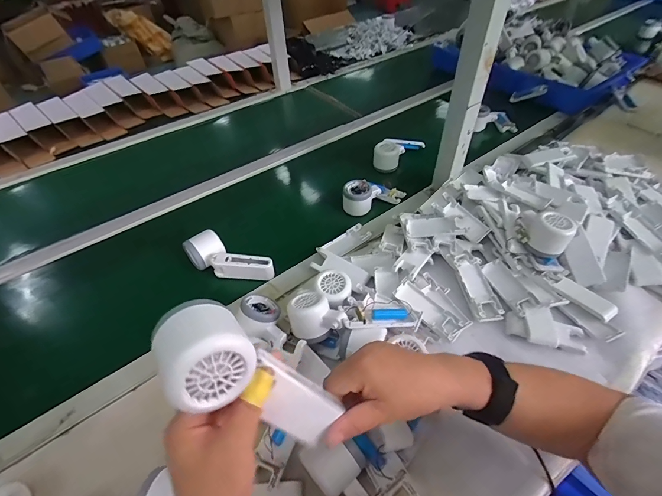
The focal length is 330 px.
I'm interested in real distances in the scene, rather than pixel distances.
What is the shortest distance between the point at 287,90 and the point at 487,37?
2.262 feet

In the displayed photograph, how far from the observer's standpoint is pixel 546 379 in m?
0.330

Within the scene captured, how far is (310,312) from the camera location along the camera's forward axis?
0.450 m

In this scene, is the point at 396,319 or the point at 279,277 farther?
the point at 279,277

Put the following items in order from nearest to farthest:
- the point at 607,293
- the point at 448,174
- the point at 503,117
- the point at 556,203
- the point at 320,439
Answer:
the point at 320,439
the point at 607,293
the point at 556,203
the point at 448,174
the point at 503,117

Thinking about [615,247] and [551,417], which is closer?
[551,417]

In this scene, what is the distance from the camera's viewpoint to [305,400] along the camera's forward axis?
0.270 meters

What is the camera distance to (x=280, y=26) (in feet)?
3.045

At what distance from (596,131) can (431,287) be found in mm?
707

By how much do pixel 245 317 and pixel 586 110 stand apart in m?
0.989

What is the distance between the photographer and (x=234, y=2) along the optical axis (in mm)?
2272

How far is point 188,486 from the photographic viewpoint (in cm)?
22.0

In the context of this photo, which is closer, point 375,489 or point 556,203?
point 375,489

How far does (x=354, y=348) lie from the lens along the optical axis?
44.3 cm

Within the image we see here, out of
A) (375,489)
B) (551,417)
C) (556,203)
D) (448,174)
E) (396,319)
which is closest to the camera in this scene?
(551,417)

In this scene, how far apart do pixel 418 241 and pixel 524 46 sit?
0.770m

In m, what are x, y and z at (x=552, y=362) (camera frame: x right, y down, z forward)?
(0.305, 0.157, 0.458)

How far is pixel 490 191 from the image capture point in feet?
2.037

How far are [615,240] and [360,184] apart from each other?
443 mm

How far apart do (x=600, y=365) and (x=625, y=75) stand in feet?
2.762

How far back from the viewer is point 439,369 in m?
0.305

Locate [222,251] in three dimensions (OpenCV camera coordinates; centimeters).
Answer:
(-19.0, 0.7, 58.4)

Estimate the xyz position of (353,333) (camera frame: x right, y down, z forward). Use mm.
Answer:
(30, 114, 445)
